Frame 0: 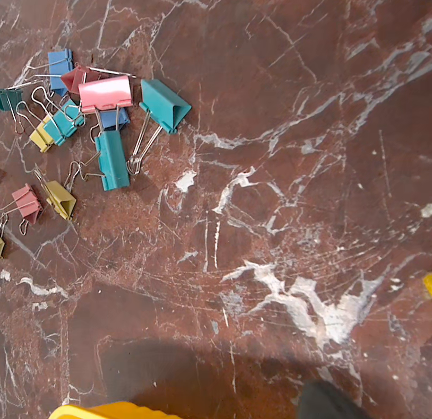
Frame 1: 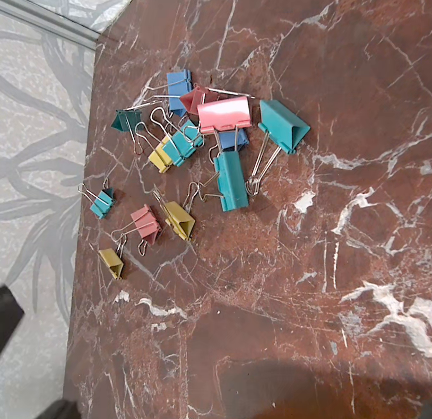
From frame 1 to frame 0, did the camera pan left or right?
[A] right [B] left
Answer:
A
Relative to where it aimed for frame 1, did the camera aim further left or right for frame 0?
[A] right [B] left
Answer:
A
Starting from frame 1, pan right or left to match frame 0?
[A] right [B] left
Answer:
A
